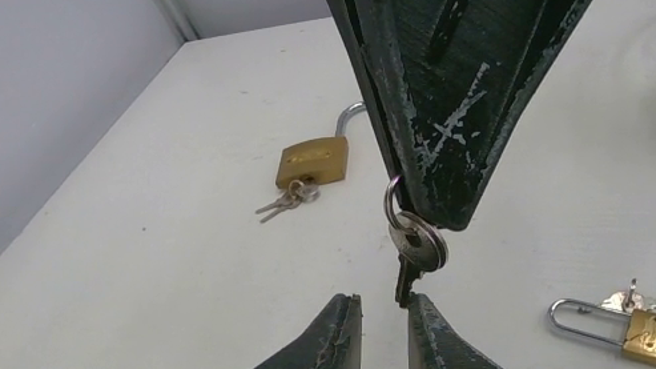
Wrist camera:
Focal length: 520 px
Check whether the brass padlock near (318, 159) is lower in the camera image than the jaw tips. no
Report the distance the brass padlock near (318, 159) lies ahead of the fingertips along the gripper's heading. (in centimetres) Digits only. 29.2
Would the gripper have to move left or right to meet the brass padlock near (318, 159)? left
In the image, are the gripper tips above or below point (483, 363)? above
